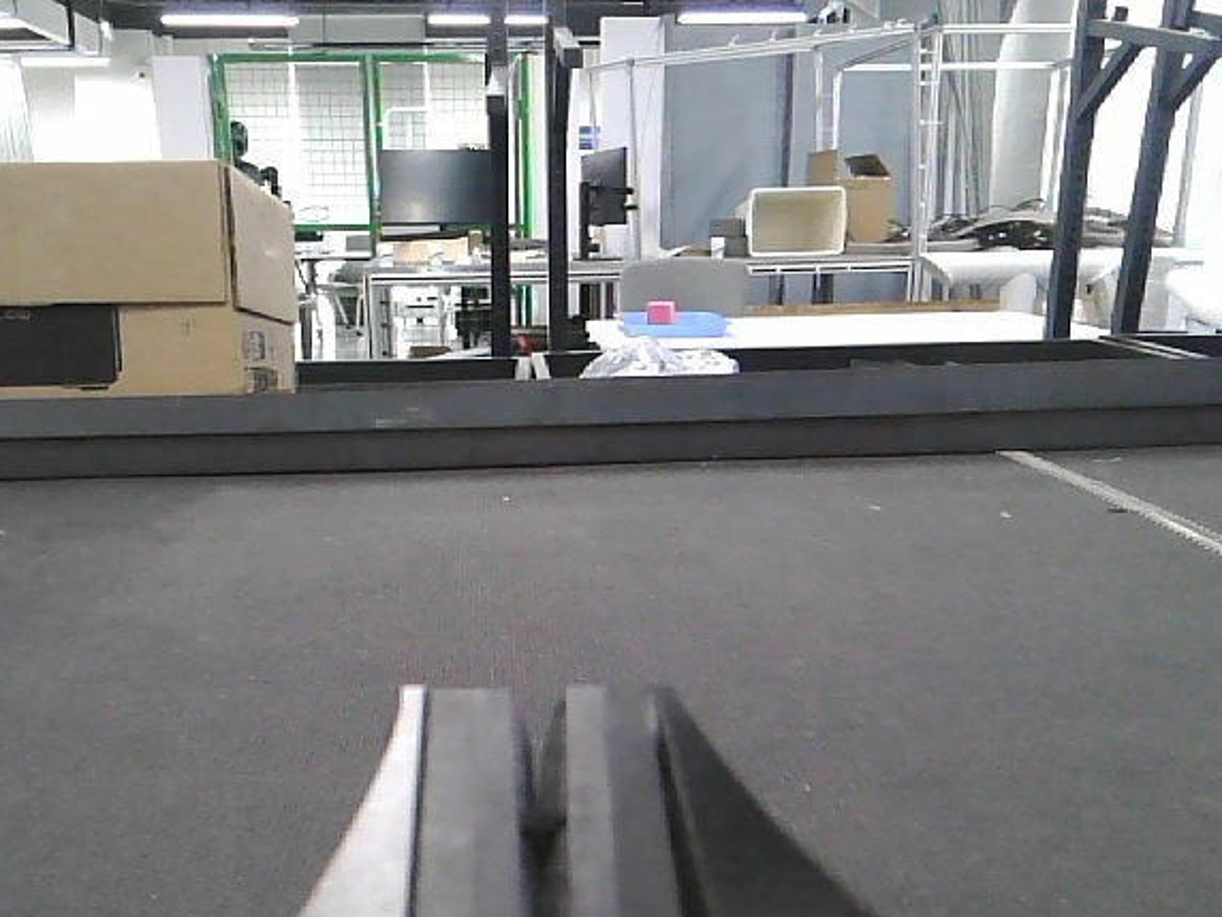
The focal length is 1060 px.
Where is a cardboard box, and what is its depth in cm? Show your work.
Location: (22, 278)
Edge pixels: (73, 165), (76, 394)
Size in pixels = sqrt((76 - 73)**2 + (394 - 165)**2) = 229 px
True size ~ 21.0 cm
Distance = focal length * true size / size in pixels = 1060 * 21.0 / 229 = 97.2 cm
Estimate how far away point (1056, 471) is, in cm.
95.8
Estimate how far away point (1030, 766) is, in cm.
46.4
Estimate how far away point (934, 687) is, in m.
0.541
